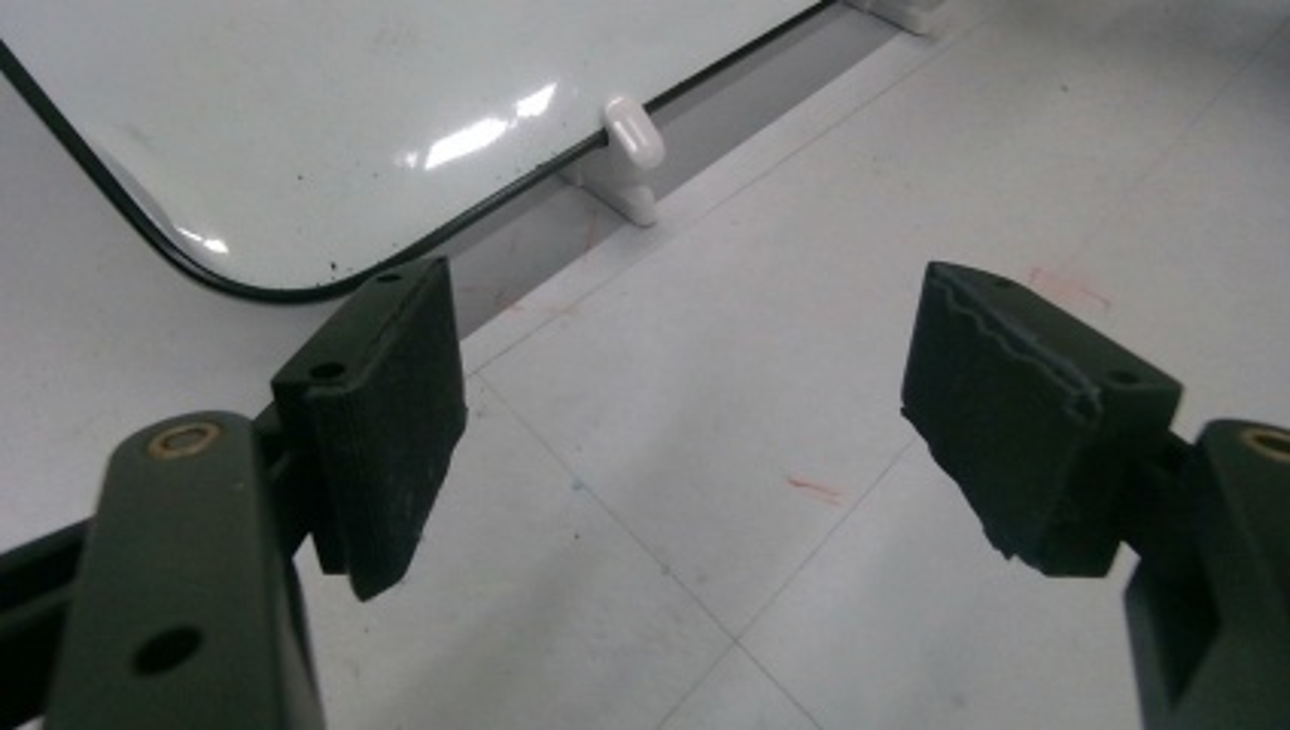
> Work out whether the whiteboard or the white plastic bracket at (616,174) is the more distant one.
the white plastic bracket
